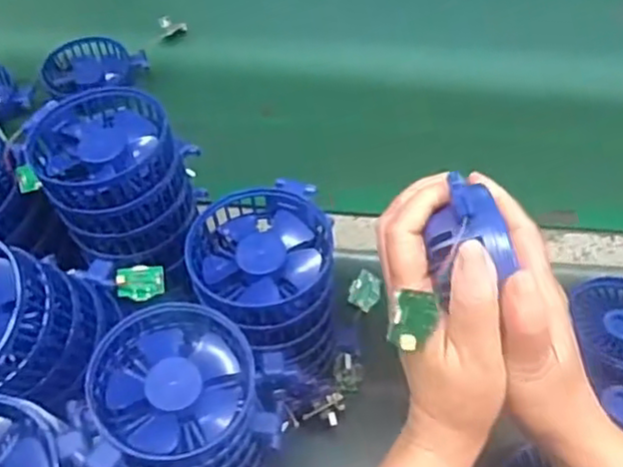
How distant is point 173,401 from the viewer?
365 millimetres

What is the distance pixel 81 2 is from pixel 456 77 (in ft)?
1.69

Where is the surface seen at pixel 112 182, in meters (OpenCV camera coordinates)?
(-0.130, -0.034, 0.436)

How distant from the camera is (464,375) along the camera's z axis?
1.104 feet

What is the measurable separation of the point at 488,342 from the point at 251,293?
143 millimetres

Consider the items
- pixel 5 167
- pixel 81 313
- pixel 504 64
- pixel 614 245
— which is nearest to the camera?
pixel 81 313

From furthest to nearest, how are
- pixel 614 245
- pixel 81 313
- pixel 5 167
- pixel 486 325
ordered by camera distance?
pixel 614 245, pixel 5 167, pixel 81 313, pixel 486 325

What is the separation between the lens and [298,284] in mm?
406

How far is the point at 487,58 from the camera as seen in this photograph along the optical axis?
36.25 inches

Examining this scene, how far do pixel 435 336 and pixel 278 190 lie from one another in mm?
152

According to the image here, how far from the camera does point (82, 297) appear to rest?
0.42 m

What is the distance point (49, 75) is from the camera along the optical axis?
67.3 centimetres

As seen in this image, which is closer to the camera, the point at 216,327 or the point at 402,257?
the point at 402,257

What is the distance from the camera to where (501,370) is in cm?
34.2

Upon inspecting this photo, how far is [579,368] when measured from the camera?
357 mm

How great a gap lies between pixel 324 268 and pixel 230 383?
91mm

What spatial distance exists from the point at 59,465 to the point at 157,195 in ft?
0.59

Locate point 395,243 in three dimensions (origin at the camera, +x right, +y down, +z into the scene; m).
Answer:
(0.045, 0.006, 0.354)

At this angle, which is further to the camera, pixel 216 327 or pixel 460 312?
pixel 216 327

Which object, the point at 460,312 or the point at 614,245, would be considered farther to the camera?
the point at 614,245

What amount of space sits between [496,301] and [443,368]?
0.04 m

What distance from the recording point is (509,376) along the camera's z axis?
0.35 m

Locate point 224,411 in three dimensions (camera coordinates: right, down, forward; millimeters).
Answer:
(-49, 101, 379)
